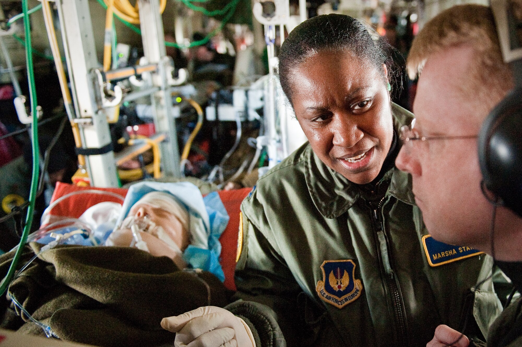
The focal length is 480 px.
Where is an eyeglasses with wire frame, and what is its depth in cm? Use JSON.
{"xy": [415, 134], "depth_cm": 79.9}
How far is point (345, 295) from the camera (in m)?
1.07
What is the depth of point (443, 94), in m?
0.75
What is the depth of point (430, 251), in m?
1.04
